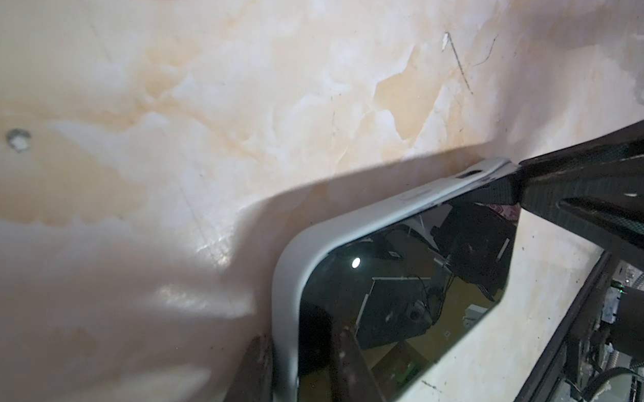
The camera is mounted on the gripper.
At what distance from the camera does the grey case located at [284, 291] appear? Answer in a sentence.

The grey case located at [284, 291] lies at roughly 9.0 cm from the camera.

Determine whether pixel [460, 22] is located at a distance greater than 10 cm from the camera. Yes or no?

Yes

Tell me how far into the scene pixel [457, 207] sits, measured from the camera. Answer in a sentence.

In camera coordinates, pixel [457, 207] has a depth of 13.3 cm.

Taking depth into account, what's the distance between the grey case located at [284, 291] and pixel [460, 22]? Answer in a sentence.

The straight-line distance between the grey case located at [284, 291] and pixel [460, 22] is 12.8 cm.

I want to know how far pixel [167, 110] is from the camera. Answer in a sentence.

The distance from the camera to pixel [167, 110] is 7.2 cm.

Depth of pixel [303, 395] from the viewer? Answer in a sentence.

The camera is separated from pixel [303, 395] by 9.6 cm.

